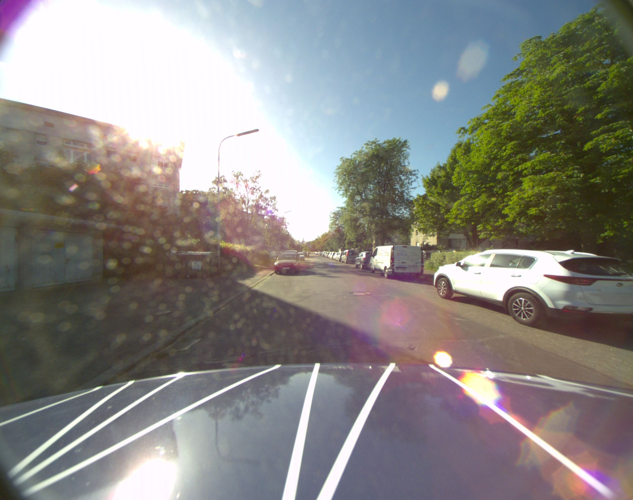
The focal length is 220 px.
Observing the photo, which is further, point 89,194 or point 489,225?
point 89,194

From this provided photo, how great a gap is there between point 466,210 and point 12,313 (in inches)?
641

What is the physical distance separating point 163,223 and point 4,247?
876 cm

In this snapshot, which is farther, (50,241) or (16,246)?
(50,241)

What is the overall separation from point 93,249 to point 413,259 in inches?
643

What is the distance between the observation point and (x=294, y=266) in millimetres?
15368

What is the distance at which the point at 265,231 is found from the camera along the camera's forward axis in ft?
138

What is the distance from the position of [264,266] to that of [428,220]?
15.8 m

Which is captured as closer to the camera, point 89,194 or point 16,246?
point 16,246

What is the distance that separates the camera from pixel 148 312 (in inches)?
242

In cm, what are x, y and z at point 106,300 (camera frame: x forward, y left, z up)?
(726, 691, -158)

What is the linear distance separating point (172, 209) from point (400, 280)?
1179 inches

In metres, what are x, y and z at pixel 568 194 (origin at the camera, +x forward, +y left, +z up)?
(7.76, -8.75, 2.01)

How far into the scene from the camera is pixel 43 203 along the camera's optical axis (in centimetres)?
1040

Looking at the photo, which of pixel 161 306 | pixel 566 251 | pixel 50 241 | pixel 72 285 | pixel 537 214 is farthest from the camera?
pixel 566 251

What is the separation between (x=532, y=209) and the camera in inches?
307

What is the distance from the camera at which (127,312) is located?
595cm

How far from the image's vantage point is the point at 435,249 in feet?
117

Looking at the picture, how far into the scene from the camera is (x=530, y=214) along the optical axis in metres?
7.83

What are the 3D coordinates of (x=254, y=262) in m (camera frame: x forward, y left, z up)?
(25.01, 7.07, -1.10)

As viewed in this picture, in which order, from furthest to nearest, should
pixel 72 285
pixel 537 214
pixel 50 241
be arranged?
pixel 72 285
pixel 50 241
pixel 537 214

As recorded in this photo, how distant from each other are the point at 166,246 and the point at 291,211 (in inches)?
1029

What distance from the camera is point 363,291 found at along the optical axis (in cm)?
942
